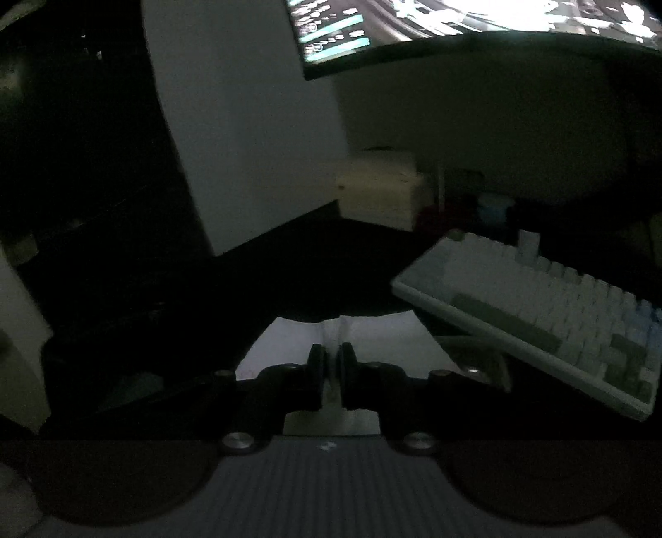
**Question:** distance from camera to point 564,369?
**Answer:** 19.9 cm

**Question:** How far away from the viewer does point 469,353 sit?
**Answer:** 25.6 cm

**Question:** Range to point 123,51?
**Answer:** 74.3 cm

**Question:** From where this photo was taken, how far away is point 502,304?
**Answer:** 27.0 cm

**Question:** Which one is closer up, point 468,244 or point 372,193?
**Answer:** point 468,244

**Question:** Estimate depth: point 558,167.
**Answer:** 36.5 cm

